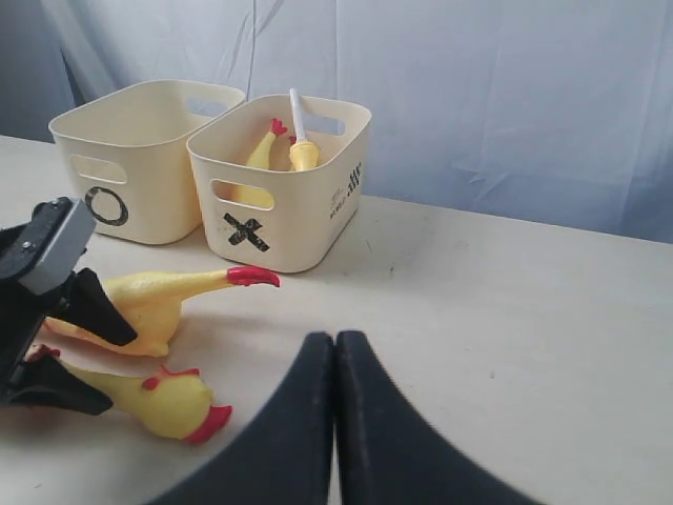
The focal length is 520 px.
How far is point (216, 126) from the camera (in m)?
0.657
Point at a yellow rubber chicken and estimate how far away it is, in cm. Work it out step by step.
Pixel: (148, 299)
Edge pixels: (160, 272), (164, 355)
Size in pixels = √((164 - 160)² + (355 - 272)²) = 83 px
True size ≈ 8.3 cm
Depth = focal length · true size / size in pixels = 520 · 8.3 / 83 = 52.0 cm
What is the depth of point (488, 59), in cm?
77.6
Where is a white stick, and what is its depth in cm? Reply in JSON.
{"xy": [296, 104], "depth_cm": 74.5}
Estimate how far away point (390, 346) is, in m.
0.535
